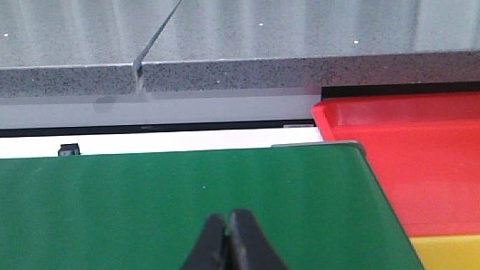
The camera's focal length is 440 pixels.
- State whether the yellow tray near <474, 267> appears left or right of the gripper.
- right
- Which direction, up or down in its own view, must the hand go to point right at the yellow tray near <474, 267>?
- down
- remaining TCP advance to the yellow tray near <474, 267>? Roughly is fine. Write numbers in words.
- eighteen centimetres
